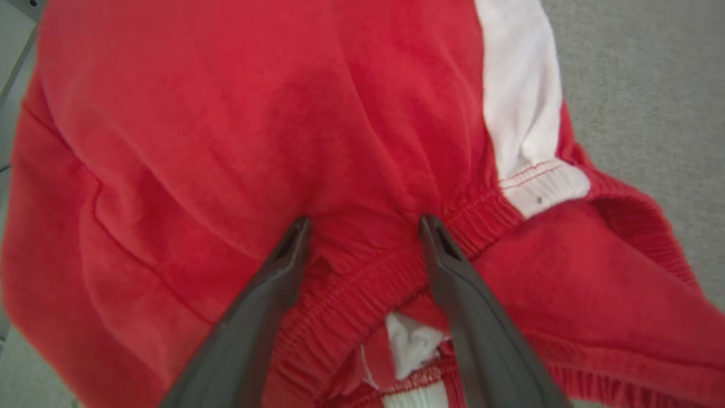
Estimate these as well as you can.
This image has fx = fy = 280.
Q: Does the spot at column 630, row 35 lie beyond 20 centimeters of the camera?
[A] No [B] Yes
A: [A] No
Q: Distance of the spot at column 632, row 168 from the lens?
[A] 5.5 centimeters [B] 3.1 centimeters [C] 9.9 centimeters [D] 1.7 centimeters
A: [C] 9.9 centimeters
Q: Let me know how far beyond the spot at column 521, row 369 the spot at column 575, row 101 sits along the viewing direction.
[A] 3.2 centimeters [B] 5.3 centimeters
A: [B] 5.3 centimeters
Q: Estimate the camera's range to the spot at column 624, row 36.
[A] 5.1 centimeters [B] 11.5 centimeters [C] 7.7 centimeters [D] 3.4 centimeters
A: [B] 11.5 centimeters
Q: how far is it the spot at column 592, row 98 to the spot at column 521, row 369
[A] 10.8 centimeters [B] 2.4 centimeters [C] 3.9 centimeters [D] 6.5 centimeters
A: [A] 10.8 centimeters
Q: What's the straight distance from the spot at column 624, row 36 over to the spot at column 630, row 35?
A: 0.4 centimeters
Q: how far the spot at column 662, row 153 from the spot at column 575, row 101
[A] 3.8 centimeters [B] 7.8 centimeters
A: [A] 3.8 centimeters
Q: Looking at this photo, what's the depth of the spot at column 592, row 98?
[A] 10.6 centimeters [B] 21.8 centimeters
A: [A] 10.6 centimeters
